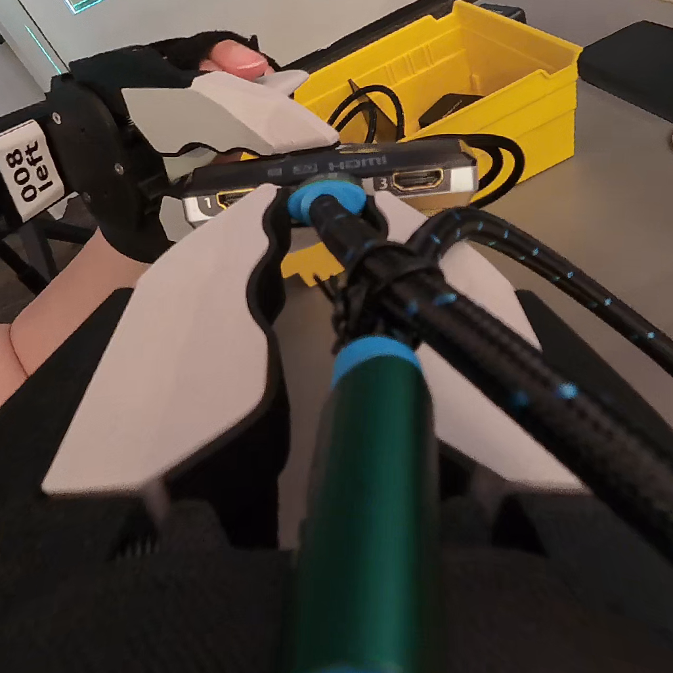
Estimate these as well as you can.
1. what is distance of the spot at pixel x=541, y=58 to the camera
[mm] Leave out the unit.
413
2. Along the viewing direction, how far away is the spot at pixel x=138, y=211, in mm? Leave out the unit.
230
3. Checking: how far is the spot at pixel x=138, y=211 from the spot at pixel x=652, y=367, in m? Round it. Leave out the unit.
0.30
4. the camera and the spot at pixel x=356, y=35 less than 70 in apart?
No
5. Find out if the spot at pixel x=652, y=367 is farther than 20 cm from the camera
Yes
